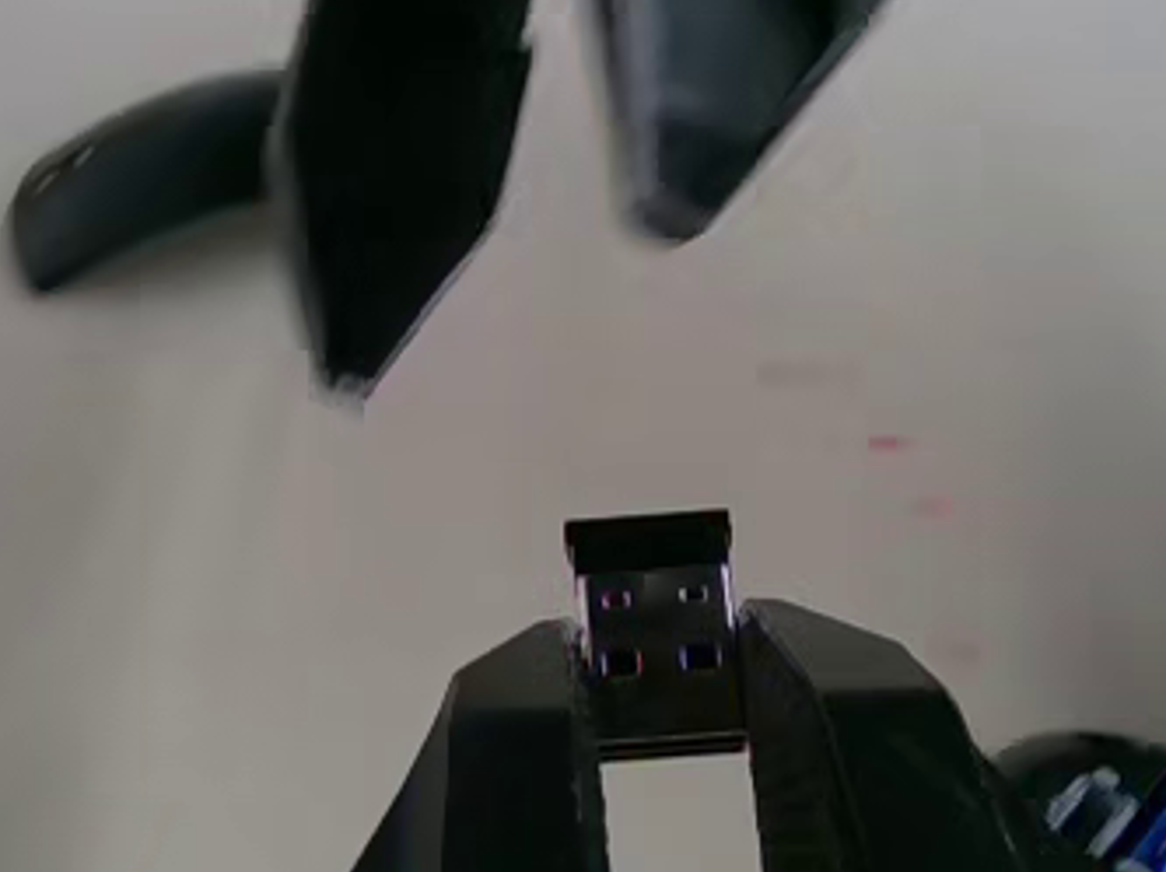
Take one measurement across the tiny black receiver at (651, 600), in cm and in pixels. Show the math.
Physical size ≈ 1.8 cm
Edges: (646, 515), (661, 752)
Size in the image = √((661 − 646)² + (752 − 515)²) = 237 px
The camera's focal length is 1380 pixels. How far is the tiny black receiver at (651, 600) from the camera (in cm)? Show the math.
Distance from the camera = focal length × physical size ÷ size in the image = 1380 × 1.8 ÷ 237 = 10.5 cm
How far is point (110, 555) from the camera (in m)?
0.302
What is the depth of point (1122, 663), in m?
0.267
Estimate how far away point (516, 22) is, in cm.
17.5
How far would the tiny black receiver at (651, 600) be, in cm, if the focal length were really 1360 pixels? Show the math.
Distance from the camera = focal length × physical size ÷ size in the image = 1360 × 1.8 ÷ 237 = 10.3 cm
